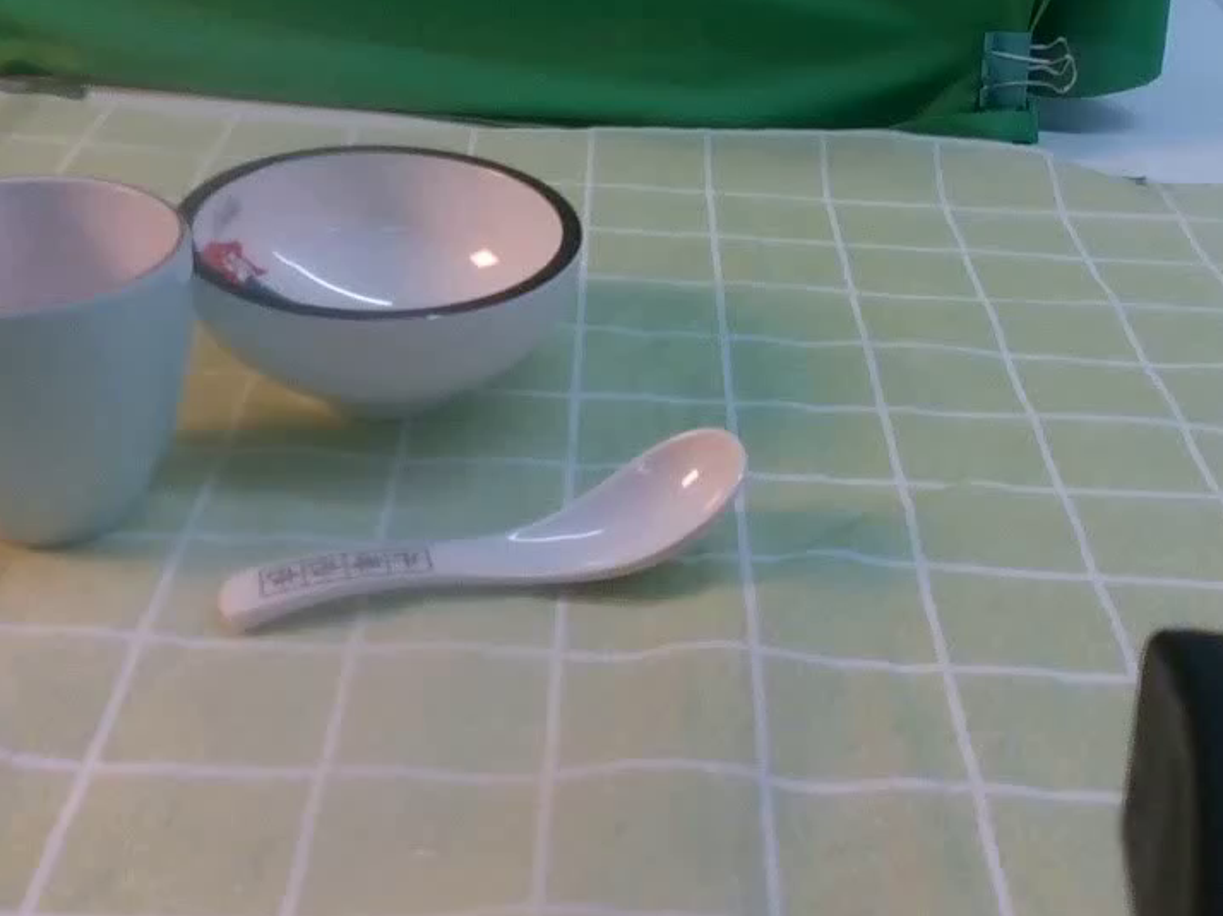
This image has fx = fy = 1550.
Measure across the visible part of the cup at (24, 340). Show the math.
Physical size ~ 8.7 cm
Edges: (17, 178), (35, 545)
Size in the image = sqrt((35 - 17)**2 + (545 - 178)**2) = 367 px
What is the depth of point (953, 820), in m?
0.309
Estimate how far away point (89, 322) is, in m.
0.329
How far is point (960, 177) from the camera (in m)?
0.595
